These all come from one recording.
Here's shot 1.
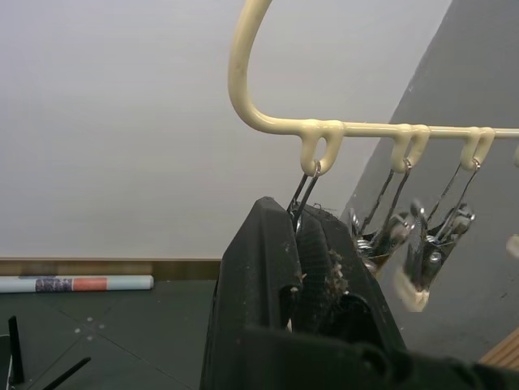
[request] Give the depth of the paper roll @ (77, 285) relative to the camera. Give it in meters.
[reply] 0.938
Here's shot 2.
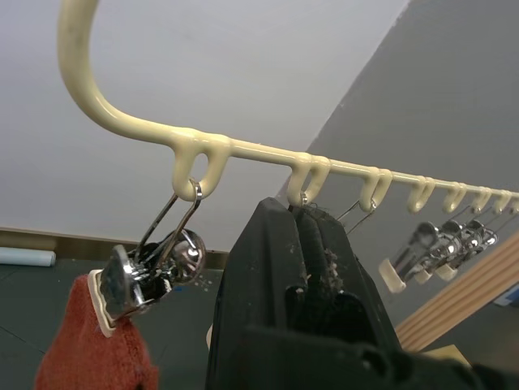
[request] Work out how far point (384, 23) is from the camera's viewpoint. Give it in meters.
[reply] 0.925
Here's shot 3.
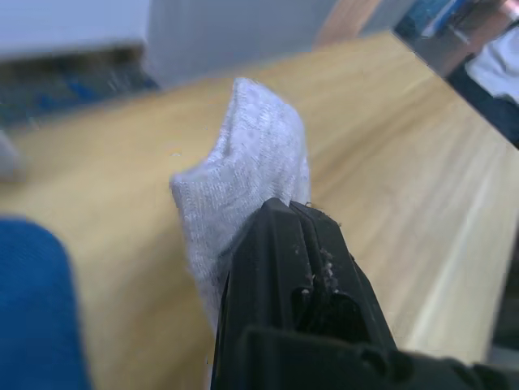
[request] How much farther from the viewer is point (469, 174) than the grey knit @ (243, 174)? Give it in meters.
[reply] 0.209
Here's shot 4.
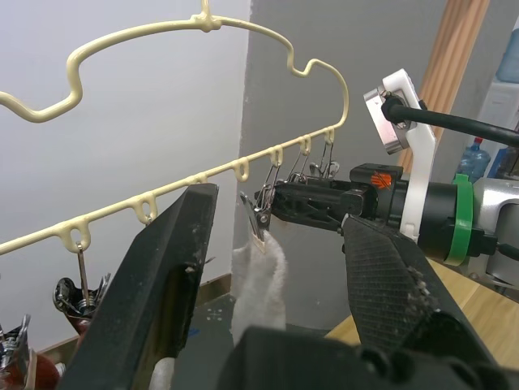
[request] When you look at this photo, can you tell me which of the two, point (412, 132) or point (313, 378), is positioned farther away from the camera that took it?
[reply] point (412, 132)
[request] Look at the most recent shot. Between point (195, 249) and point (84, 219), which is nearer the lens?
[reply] point (195, 249)
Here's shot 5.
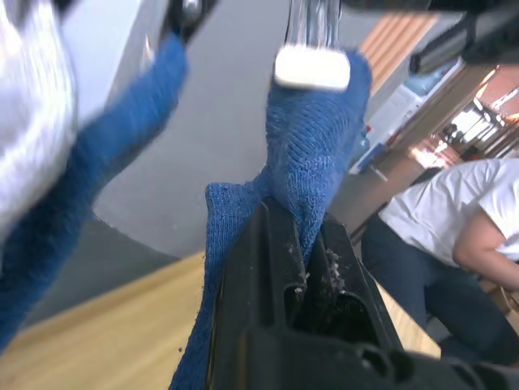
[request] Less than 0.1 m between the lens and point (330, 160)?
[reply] yes
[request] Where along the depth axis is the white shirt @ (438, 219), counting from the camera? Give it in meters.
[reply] 0.957
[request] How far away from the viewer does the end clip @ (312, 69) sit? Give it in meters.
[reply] 0.094
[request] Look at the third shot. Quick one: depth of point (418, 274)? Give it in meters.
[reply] 0.218
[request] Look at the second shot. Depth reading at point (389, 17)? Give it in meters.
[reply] 0.916
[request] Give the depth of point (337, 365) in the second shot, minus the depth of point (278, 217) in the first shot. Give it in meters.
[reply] -0.029
